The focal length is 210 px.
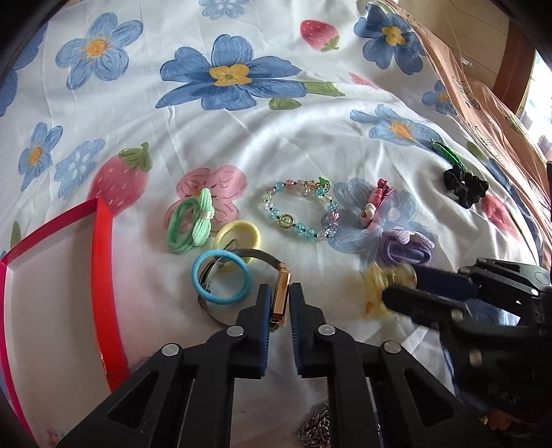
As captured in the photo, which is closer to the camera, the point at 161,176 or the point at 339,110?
the point at 161,176

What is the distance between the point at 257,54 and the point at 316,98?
0.208 metres

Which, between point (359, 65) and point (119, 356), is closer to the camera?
point (119, 356)

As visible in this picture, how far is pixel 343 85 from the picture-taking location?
0.346 m

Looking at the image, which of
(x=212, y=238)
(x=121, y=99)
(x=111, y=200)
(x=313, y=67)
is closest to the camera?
(x=212, y=238)

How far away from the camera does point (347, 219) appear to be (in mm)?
172

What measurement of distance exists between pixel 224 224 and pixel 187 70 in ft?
1.177

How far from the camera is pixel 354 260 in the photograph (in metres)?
0.153

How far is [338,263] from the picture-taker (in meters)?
0.151

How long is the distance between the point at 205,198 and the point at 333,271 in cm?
11.0

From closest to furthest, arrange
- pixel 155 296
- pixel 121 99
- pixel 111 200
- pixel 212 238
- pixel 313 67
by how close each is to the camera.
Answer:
pixel 155 296, pixel 212 238, pixel 111 200, pixel 121 99, pixel 313 67

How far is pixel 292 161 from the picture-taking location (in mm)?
201

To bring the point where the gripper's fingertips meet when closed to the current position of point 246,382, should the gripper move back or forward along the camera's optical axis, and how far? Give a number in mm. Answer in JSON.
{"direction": "back", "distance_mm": 30}

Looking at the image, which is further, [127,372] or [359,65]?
[359,65]

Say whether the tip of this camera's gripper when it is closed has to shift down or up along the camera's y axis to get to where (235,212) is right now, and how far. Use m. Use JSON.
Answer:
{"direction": "up", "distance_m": 0.055}

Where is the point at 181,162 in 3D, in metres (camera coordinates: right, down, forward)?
(-0.106, -0.079, 0.203)

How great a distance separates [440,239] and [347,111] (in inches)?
9.31

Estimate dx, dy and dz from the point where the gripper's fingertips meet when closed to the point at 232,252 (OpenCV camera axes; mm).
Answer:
(-33, -23, 15)

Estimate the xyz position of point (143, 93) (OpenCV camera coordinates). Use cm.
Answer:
(-25.2, -26.5, 26.6)

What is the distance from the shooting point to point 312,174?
194 millimetres

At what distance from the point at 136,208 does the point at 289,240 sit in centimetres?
15.7

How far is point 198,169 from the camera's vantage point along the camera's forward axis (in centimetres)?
19.7

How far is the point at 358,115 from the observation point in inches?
10.86

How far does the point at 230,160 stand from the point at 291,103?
0.163 m

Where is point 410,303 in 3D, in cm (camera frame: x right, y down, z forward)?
(6.8, 3.5, 9.2)

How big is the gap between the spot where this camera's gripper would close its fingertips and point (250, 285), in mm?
21

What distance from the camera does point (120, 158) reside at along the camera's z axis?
206 mm
